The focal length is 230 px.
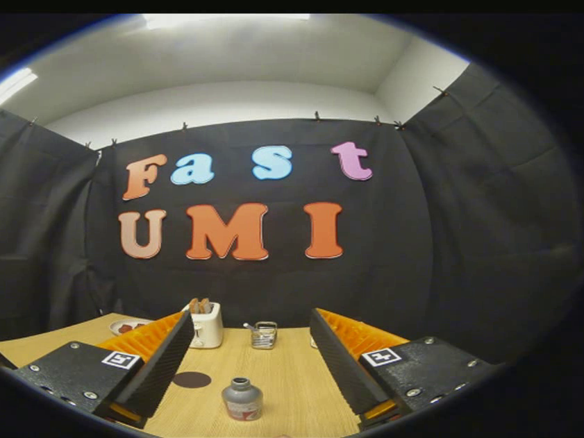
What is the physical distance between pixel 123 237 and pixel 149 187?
0.319 metres

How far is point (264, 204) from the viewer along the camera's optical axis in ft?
3.212

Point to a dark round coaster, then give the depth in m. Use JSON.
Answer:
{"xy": [192, 379], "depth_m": 0.396}

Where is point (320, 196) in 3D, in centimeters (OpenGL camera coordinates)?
(13.0, 11.4, -100.9)

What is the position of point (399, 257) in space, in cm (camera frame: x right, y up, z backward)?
(51.8, -19.1, -97.9)

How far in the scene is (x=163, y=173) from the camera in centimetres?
97.3

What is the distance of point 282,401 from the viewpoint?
1.136 ft

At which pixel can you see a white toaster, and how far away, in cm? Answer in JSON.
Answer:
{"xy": [207, 323], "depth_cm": 57.5}

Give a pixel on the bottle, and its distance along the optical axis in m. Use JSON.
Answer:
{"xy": [242, 400], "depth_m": 0.225}

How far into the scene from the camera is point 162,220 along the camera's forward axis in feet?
3.043

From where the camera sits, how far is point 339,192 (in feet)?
3.355

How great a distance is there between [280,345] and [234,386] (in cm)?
46.3

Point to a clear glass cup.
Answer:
(265, 335)

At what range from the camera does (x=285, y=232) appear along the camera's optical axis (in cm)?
96.5

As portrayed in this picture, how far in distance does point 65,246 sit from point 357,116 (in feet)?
7.889

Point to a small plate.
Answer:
[129, 326]

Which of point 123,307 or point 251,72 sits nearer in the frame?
point 123,307

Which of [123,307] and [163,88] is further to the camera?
[163,88]

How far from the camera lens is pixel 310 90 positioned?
1.846 m

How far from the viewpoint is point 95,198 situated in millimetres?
861

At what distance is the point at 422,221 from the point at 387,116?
1.537 metres

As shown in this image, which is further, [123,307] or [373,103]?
[373,103]
